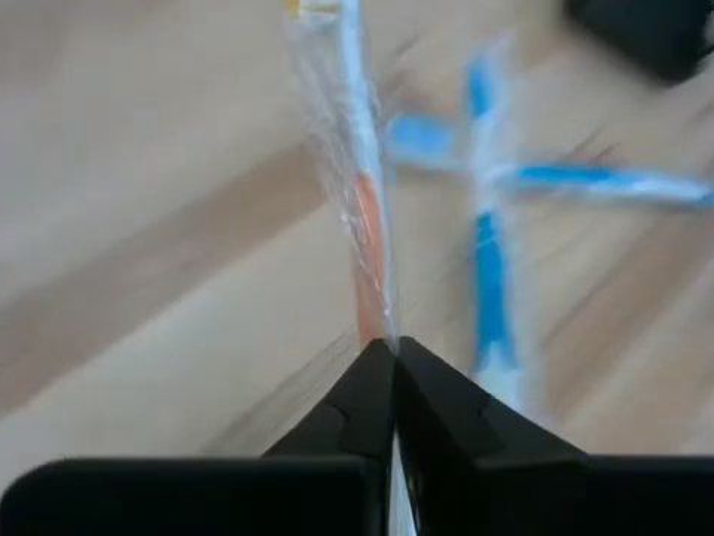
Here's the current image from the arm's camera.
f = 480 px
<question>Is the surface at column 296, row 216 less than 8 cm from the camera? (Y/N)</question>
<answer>N</answer>
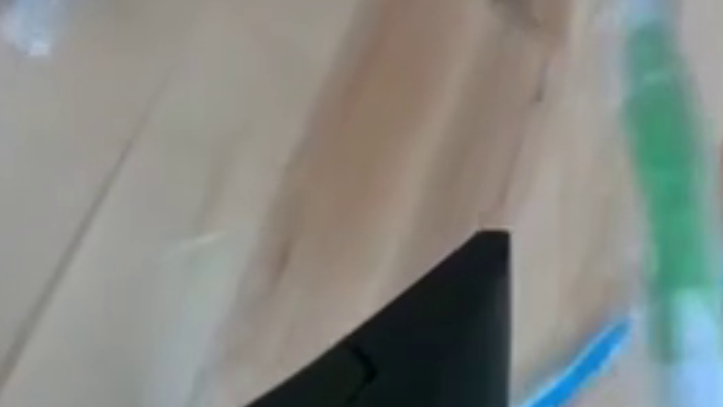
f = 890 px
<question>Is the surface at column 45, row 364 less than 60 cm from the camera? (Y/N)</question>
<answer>Y</answer>
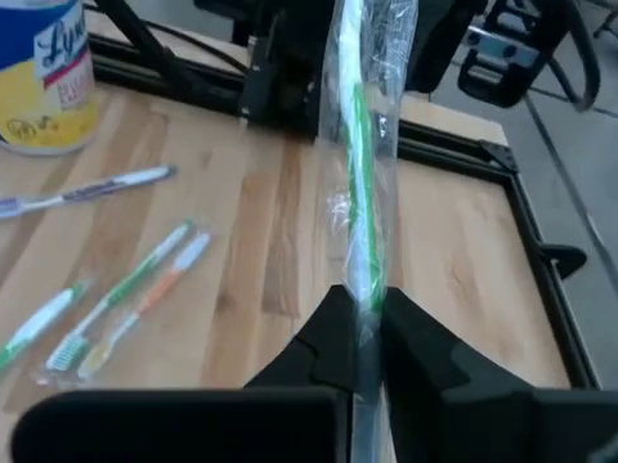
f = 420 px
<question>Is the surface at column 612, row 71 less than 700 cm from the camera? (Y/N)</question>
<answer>Y</answer>
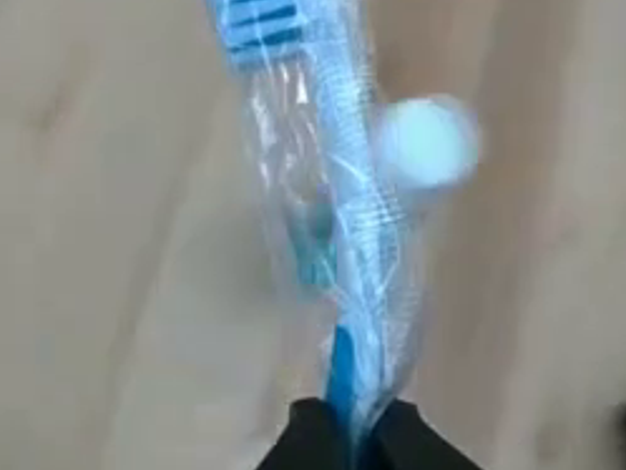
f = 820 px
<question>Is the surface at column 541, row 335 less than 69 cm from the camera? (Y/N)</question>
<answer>Y</answer>
